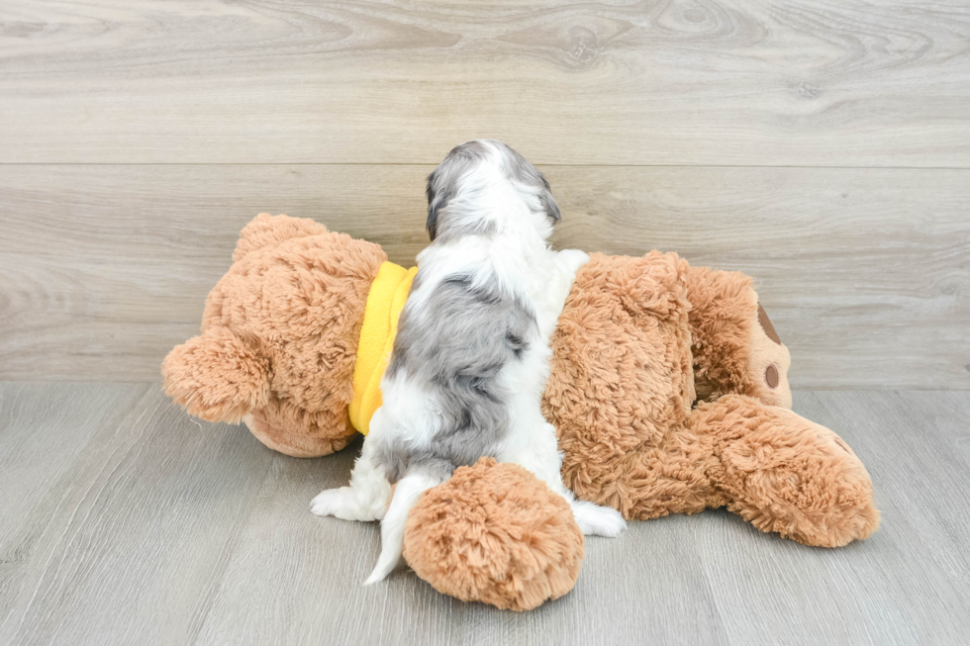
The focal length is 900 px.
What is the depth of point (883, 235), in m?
0.788
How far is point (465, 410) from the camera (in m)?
0.606
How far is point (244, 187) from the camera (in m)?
0.775
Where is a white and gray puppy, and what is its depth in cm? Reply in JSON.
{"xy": [469, 347], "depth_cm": 60.5}
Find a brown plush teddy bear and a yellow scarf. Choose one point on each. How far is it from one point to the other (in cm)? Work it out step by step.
Brown plush teddy bear: at (608, 402), depth ≈ 65.2 cm
Yellow scarf: at (378, 339), depth ≈ 66.9 cm
Offset in the image plane ≈ 17.5 cm
Depth offset = 66.9 - 65.2 = 1.7 cm
Distance = sqrt(offset in the image plane^2 + depth offset^2) = sqrt(17.5^2 + 1.7^2) = 17.6 cm
